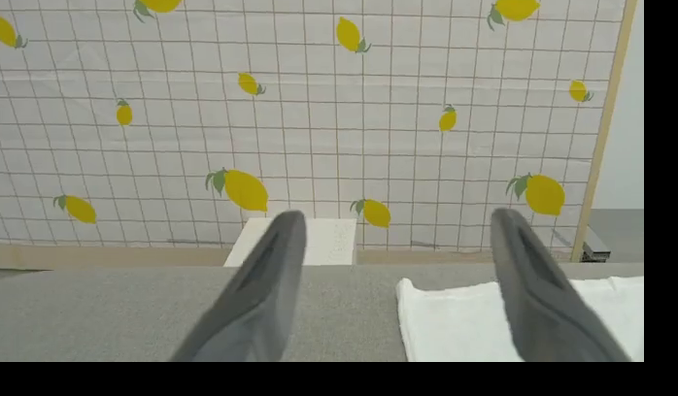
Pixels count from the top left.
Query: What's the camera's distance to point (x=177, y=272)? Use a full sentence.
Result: Seen from the camera, point (x=177, y=272) lies at a depth of 46.6 cm.
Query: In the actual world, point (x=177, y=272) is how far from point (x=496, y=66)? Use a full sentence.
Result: The vector from point (x=177, y=272) to point (x=496, y=66) has a length of 63.1 cm.
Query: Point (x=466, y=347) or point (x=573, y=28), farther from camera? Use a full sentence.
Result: Checking point (x=466, y=347) against point (x=573, y=28), the farther from the camera turns out to be point (x=573, y=28).
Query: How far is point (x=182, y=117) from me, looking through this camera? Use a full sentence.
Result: Point (x=182, y=117) sits 91.7 cm from the camera.
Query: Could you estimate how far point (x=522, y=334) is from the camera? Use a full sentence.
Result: In this image, the depth of point (x=522, y=334) is roughly 8.4 cm.
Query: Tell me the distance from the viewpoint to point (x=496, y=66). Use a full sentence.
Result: Relative to the camera, point (x=496, y=66) sits at a depth of 81.3 cm.
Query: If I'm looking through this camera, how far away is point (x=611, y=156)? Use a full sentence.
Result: The z-distance from the camera to point (x=611, y=156) is 102.3 cm.
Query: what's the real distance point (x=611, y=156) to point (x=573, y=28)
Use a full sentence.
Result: Point (x=611, y=156) and point (x=573, y=28) are 40.0 cm apart.
